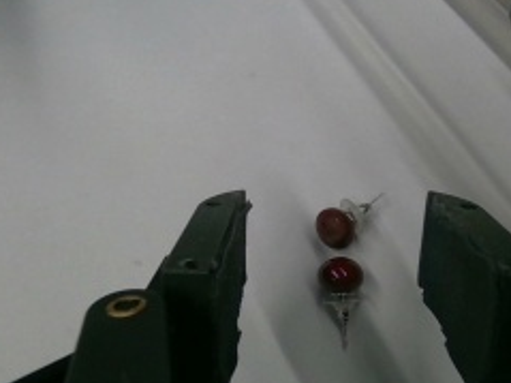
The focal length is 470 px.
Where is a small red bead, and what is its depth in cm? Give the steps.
Position in the image: (341, 272)
Edge pixels: (319, 274), (362, 274)
Span in the image = 362 - 319 = 43 px
True span ≈ 1.1 cm
Depth = focal length × true span / span in the image = 470 × 1.1 / 43 = 12.0 cm
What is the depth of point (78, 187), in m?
0.147
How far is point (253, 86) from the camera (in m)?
0.153
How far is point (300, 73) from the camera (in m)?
0.153
